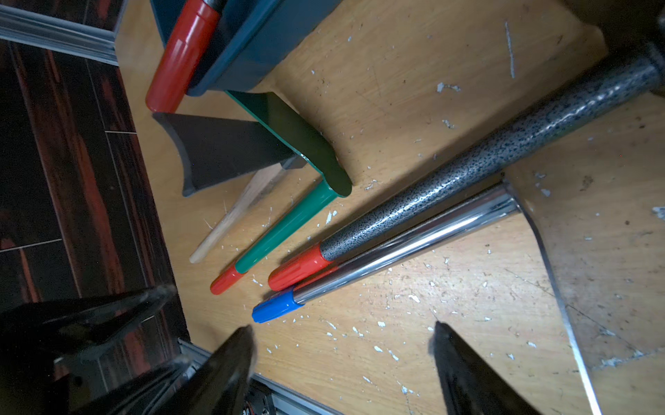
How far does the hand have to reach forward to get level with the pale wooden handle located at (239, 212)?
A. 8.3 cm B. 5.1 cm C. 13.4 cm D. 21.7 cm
D
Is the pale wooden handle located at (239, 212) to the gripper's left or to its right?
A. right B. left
B
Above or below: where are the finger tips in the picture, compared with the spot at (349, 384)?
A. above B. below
A
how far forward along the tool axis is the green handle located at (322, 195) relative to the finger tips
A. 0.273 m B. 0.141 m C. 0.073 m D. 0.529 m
B
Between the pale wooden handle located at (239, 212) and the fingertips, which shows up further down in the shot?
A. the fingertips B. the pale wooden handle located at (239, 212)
A
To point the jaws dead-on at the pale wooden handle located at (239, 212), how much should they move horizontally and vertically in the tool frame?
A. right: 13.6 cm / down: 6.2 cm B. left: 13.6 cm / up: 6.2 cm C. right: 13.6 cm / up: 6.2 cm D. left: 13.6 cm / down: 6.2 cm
D
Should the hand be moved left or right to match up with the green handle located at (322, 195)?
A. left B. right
A
